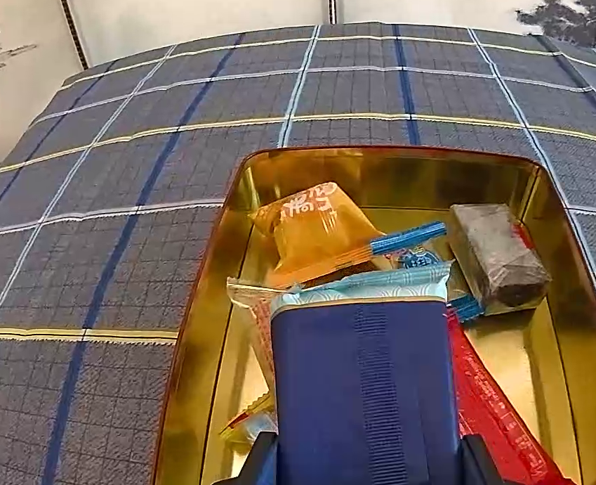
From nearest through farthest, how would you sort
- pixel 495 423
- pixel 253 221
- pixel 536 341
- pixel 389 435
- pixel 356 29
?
pixel 389 435
pixel 495 423
pixel 536 341
pixel 253 221
pixel 356 29

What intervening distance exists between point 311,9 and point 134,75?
33.1cm

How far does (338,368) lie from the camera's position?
0.110 m

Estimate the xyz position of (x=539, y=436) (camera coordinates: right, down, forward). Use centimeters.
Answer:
(11.2, 8.8, 16.3)

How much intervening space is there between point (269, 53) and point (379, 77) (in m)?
0.155

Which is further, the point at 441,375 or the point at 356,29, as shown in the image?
the point at 356,29

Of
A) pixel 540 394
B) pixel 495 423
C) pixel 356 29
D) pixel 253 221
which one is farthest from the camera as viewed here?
pixel 356 29

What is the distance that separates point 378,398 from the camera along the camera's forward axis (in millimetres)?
104

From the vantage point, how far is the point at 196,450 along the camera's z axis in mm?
170

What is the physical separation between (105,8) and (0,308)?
664 mm

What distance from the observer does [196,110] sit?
415mm

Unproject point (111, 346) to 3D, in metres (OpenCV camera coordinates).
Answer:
(-0.111, 0.055, 0.233)

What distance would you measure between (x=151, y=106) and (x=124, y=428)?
0.355 meters

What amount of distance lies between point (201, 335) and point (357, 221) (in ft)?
0.330

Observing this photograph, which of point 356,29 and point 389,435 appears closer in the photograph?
point 389,435

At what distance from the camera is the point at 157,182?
1.103ft

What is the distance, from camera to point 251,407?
0.178 meters

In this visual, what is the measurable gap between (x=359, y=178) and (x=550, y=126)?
0.218 m

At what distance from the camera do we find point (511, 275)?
19.5cm

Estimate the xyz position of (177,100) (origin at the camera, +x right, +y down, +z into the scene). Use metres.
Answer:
(-0.132, -0.156, 0.440)

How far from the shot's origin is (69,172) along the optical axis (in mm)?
382

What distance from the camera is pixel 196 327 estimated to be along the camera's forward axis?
0.184 m

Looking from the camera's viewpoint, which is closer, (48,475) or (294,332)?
(294,332)
